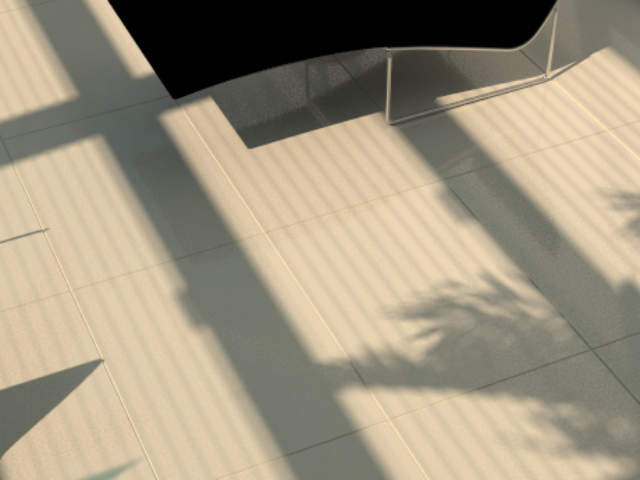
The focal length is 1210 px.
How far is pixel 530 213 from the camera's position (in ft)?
16.6

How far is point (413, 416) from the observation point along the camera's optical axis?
4.19 meters

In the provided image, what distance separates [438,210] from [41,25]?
2480 millimetres

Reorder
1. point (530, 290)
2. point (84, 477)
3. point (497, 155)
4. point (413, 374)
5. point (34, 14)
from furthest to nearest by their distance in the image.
point (34, 14)
point (497, 155)
point (530, 290)
point (413, 374)
point (84, 477)

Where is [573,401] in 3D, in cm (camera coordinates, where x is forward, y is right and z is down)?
(423, 89, 57)

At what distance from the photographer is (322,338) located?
177 inches

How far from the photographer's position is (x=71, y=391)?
431 centimetres

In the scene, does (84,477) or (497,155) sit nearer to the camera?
(84,477)

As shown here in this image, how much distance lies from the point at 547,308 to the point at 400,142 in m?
1.20

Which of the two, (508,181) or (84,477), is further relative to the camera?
(508,181)

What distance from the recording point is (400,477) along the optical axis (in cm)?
398

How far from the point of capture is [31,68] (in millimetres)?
5996

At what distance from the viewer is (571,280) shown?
15.5 ft

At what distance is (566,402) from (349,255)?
110 centimetres

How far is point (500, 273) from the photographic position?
4767 millimetres

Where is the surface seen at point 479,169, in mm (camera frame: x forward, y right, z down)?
(5296, 680, -296)

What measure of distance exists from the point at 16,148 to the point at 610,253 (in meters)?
2.63

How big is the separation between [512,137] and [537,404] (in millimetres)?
1606

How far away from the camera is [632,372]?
434 cm

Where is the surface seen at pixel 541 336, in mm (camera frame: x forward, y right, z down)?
(4491, 816, 357)

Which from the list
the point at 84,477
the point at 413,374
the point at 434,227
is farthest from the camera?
the point at 434,227

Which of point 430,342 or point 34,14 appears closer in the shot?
point 430,342

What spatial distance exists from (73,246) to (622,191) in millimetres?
2283
